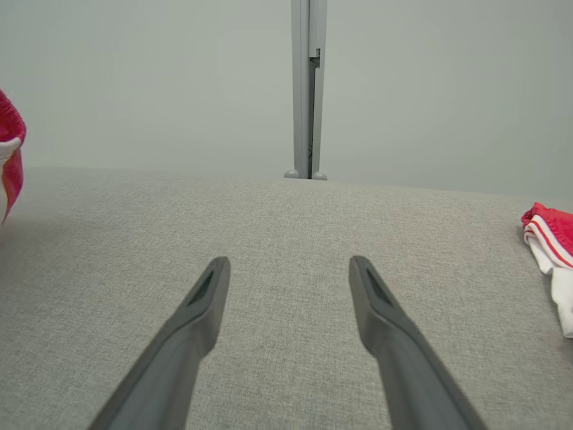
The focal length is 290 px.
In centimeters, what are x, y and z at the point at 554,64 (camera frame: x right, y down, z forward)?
(48.2, -27.0, 52.2)

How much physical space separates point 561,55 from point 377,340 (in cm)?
70.9

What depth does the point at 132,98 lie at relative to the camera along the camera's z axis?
2.388ft

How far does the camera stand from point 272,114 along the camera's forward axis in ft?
2.24

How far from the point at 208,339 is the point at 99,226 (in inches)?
10.87

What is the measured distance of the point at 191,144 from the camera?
30.09 inches

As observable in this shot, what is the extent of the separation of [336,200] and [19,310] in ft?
0.98

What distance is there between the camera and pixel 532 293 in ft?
0.71

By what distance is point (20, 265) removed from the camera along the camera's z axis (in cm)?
25.0

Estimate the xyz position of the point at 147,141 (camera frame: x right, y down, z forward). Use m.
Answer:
(-0.372, -0.195, 0.787)

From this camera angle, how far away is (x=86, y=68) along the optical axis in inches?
27.87

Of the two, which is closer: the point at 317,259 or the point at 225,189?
the point at 317,259

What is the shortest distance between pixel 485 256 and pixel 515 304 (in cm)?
5.2

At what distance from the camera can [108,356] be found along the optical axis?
0.578ft

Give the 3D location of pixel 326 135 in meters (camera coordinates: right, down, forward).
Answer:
(0.092, -0.182, 0.682)

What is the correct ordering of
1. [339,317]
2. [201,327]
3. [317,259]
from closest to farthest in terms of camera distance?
[201,327]
[339,317]
[317,259]

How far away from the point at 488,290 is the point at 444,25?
520mm

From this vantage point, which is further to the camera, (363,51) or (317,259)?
(363,51)

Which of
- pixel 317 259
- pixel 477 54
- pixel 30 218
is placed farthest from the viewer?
pixel 477 54

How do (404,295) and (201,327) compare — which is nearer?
(201,327)

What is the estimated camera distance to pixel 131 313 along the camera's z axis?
20.2 cm

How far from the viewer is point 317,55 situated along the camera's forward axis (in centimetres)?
60.0

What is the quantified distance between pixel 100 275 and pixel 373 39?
1.949ft
